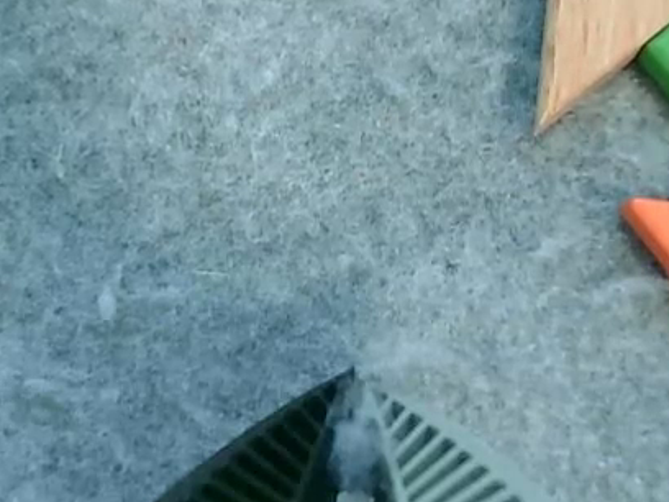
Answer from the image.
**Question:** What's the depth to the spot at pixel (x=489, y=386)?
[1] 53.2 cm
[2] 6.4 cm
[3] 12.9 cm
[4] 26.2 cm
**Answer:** 3

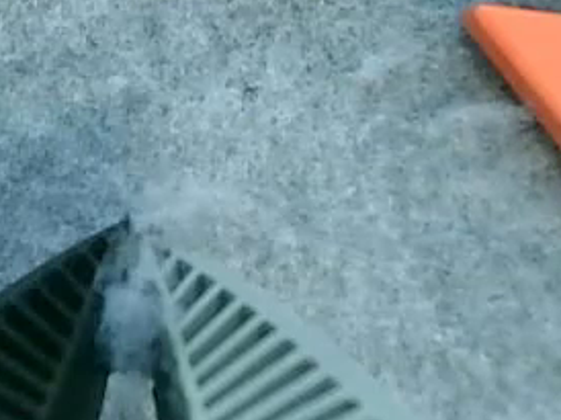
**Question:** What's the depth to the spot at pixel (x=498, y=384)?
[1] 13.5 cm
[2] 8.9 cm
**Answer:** 1

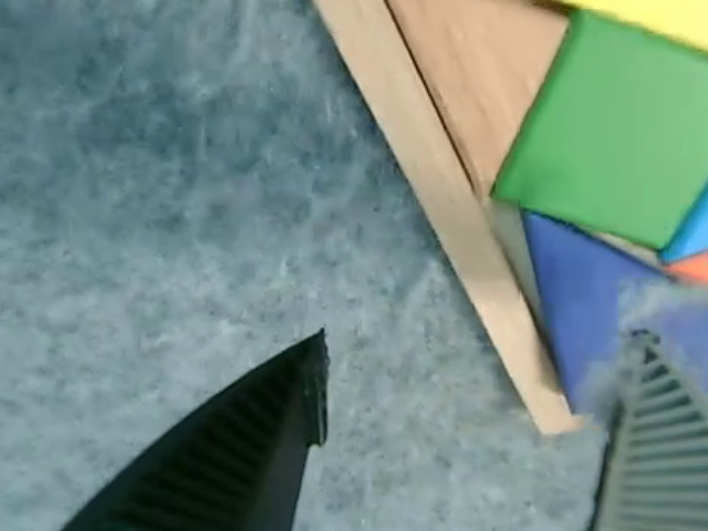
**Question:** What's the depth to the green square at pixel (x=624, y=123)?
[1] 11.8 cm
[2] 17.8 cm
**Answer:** 1

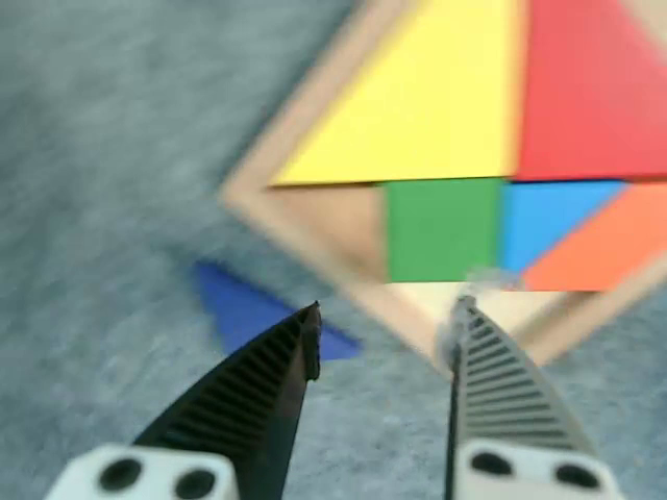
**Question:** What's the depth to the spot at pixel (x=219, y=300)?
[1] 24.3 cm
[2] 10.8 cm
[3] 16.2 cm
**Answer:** 3

